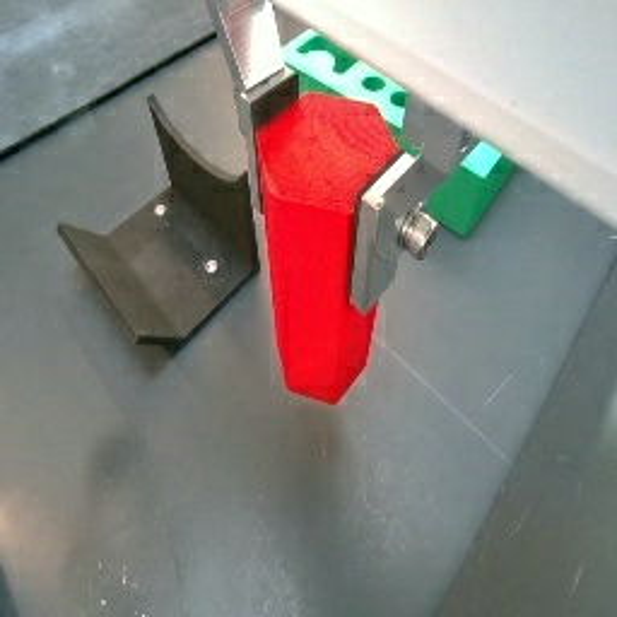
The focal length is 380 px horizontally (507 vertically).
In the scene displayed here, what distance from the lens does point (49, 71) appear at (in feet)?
1.37

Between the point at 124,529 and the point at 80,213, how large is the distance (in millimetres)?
237

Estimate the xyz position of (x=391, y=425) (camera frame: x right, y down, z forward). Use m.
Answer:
(0.060, 0.058, 0.249)

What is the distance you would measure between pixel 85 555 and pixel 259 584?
0.340 feet

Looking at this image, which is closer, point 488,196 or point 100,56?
point 488,196

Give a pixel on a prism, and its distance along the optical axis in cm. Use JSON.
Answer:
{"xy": [314, 266], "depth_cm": 13.0}

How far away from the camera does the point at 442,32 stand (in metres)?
0.07

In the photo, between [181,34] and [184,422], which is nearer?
[184,422]

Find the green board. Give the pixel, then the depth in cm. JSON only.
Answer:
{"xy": [350, 87], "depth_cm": 34.7}

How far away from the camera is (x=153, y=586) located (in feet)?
0.69

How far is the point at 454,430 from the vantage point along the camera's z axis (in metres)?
0.24

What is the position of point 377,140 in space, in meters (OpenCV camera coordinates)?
(0.026, -0.044, 0.130)

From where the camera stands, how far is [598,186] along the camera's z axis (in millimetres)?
61

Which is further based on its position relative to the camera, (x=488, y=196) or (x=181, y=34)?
(x=181, y=34)

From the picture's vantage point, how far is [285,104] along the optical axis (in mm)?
135

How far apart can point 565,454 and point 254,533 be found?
0.18 m

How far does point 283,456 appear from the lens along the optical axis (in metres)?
0.24

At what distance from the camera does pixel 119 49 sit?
0.45 m

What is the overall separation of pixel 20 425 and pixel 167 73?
0.36 metres
